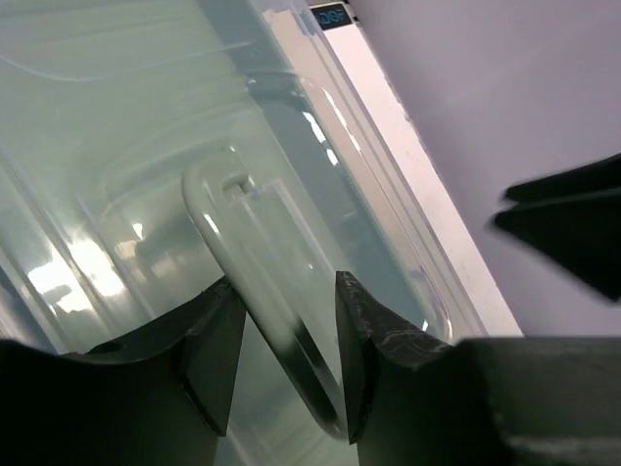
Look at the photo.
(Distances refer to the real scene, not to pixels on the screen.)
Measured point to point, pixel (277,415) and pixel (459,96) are 20.8 inches apart.
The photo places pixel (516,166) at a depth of 22.4 inches.
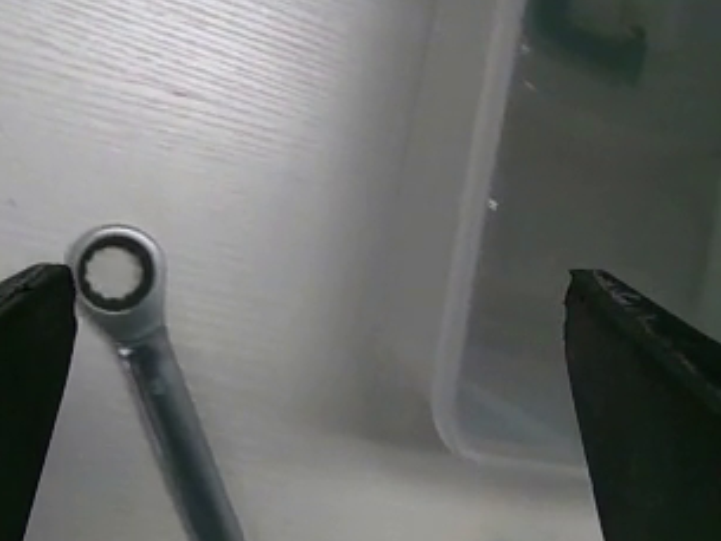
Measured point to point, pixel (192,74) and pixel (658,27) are 8.3 inches apart.
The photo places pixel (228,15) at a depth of 14.1 inches.
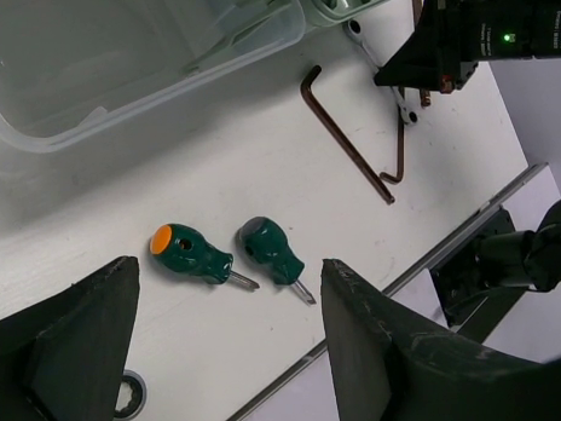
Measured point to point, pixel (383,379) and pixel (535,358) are 26.5 inches apart.
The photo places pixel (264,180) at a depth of 16.2 inches.
